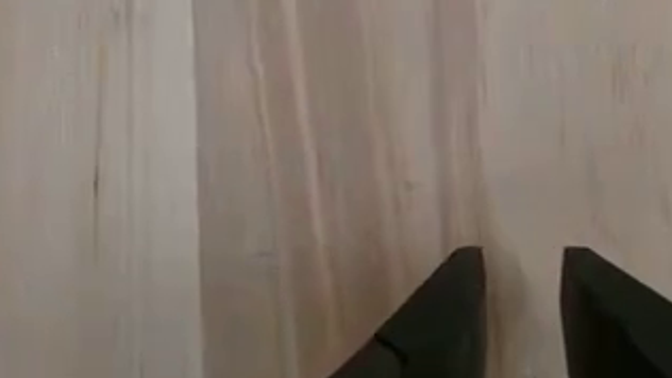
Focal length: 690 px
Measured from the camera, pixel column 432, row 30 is 0.12 m away.
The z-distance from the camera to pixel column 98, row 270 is 0.13 m.
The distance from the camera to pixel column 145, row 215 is 0.13 m.
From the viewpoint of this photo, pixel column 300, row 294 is 0.12 m away.
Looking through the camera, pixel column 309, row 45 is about 0.13 m away.
